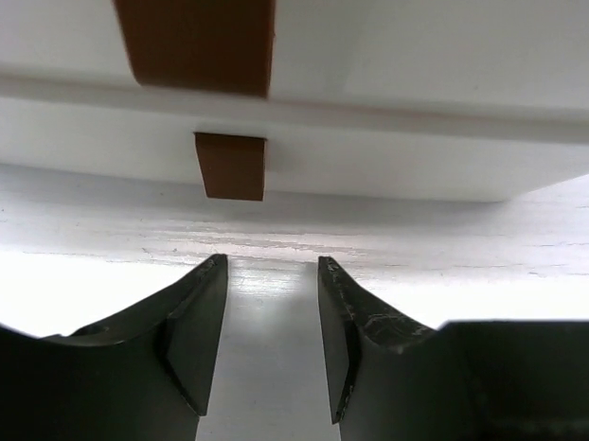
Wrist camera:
Quick one: the spot at (410, 53) or the spot at (5, 247), which is farther out from the camera? -> the spot at (5, 247)
Quick one: the spot at (247, 191) or the spot at (262, 369), which is farther out from the camera? -> the spot at (262, 369)
Quick one: the spot at (44, 210) or the spot at (413, 130), which is farther out from the camera? -> the spot at (44, 210)
Please tell me the depth of the spot at (358, 245) as seen from the camera. Use centimeters. No need to be exact. Spell it out. -> seventeen centimetres
Measure the spot at (5, 247) to the spot at (262, 369), straight line. Use centimeters. No need to be exact. Spell it out. -> twelve centimetres
